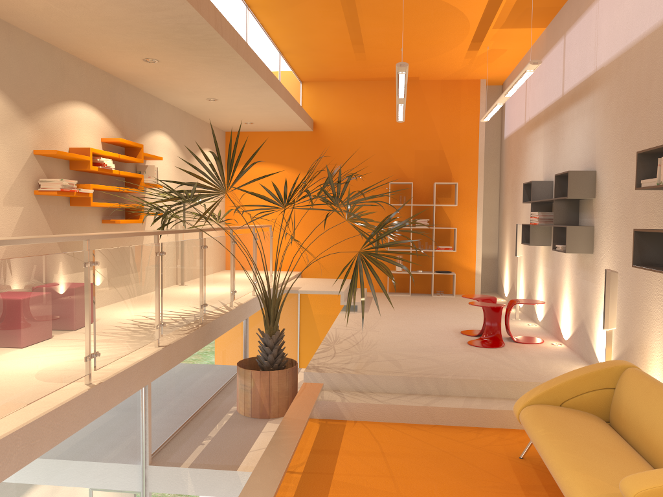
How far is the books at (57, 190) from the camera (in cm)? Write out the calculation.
Edge pixels: (38, 189), (77, 190)
Physical span ≈ 35.2 cm
Span in pixels = √((77 - 38)² + (190 - 189)²) = 39 px
Focal length ≈ 570 px
Depth = focal length · physical span / span in pixels = 570 · 35.2 / 39 = 514.5 cm
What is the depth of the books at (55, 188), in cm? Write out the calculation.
Edge pixels: (38, 188), (76, 188)
Physical span ≈ 34.6 cm
Span in pixels = 76 - 38 = 38 px
Depth = focal length · physical span / span in pixels = 570 · 34.6 / 38 = 519.0 cm
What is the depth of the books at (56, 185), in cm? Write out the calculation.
Edge pixels: (39, 185), (76, 185)
Physical span ≈ 33.7 cm
Span in pixels = 76 - 39 = 37 px
Depth = focal length · physical span / span in pixels = 570 · 33.7 / 37 = 519.2 cm
